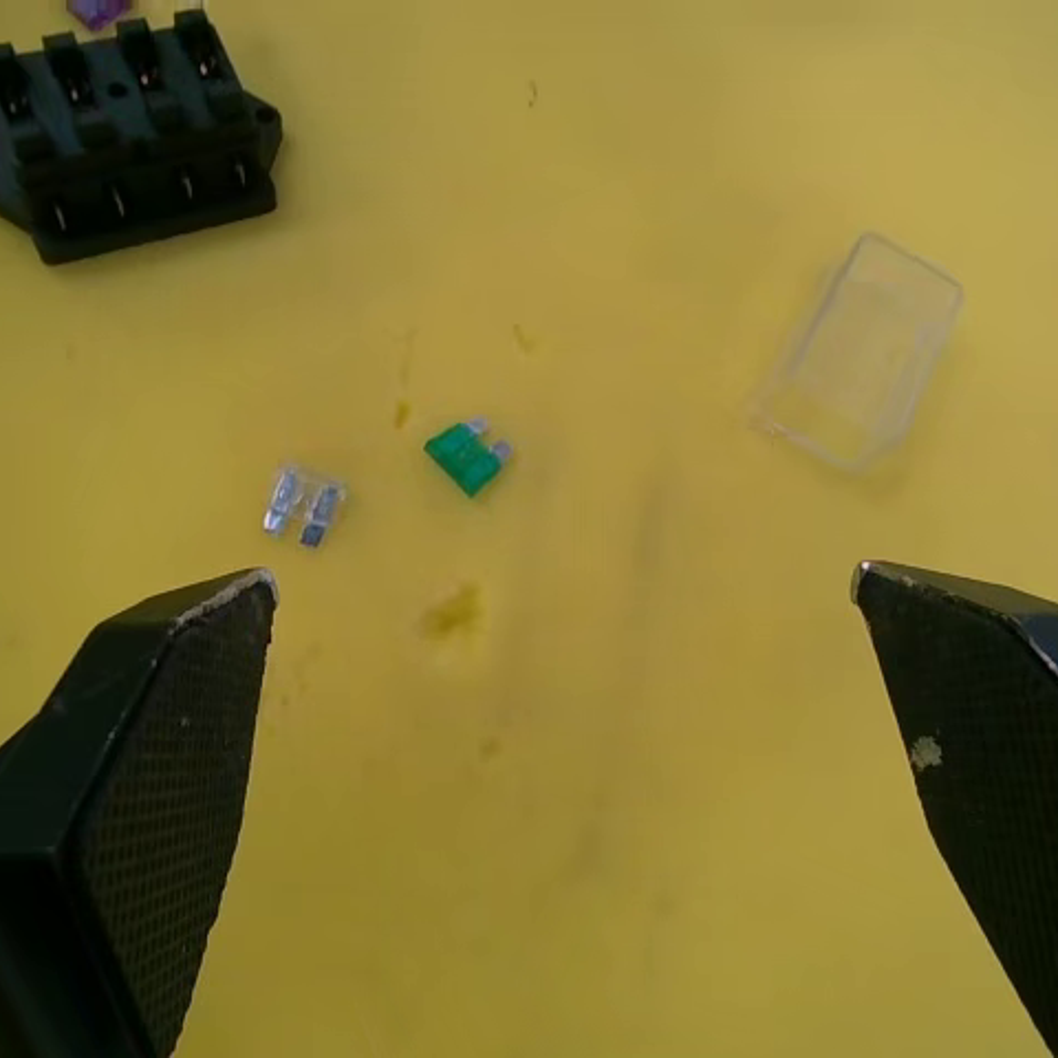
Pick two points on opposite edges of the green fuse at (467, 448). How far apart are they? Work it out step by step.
Actual span ~ 1.6 cm
Edge pixels: (449, 430), (494, 475)
Span in pixels = sqrt((494 - 449)**2 + (475 - 430)**2) = 64 px
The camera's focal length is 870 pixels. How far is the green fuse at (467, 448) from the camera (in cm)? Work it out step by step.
Distance = focal length * actual span / span in pixels = 870 * 1.6 / 64 = 21.8 cm
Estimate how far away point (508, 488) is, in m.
0.23
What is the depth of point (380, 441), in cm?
22.4
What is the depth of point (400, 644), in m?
0.21
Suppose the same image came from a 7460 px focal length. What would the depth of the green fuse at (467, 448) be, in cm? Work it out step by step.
Distance = focal length * actual span / span in pixels = 7460 * 1.6 / 64 = 186.5 cm
